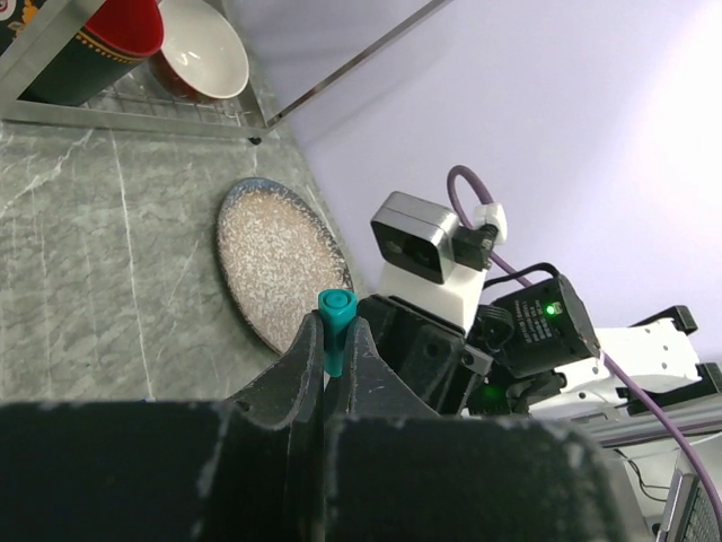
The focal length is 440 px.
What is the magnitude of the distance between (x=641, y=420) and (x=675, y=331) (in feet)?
1.275

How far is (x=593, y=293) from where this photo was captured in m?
0.723

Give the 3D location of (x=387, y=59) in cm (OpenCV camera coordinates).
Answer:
(4.7, -36.3, 74.4)

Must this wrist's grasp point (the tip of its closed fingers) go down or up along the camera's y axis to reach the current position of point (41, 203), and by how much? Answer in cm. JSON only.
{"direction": "up", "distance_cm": 7.5}

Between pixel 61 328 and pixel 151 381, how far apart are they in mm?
85

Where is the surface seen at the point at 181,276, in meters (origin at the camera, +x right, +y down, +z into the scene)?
(-0.184, 0.002, 0.453)

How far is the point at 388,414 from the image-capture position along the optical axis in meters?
0.033

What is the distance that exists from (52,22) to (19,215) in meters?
0.159

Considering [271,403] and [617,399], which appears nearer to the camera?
[271,403]

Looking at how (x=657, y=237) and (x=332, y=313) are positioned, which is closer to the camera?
(x=332, y=313)

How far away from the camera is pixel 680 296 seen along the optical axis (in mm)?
682

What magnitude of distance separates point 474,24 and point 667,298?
1.728 feet

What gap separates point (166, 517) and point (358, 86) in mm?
821

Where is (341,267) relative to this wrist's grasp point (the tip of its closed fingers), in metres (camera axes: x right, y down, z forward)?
(-0.024, -0.029, 0.566)

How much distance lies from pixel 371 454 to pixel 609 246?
77.9 cm

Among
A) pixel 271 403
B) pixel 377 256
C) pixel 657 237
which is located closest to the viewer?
pixel 271 403

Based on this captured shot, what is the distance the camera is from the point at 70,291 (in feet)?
1.154

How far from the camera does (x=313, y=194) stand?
766 mm

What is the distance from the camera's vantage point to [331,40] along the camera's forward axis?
76.9 centimetres

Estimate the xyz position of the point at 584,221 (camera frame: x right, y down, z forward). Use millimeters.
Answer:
(360, -83, 701)

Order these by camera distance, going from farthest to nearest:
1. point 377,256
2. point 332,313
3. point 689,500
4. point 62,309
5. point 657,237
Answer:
point 377,256 → point 657,237 → point 689,500 → point 62,309 → point 332,313

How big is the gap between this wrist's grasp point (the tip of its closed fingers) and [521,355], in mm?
176

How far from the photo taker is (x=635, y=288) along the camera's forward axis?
70.1 cm

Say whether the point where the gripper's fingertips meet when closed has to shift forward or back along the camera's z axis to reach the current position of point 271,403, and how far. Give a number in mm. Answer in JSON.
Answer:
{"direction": "back", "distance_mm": 73}

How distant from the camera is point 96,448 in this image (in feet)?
0.104

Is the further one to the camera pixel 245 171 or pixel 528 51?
pixel 528 51

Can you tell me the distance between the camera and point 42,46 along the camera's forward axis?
265 millimetres
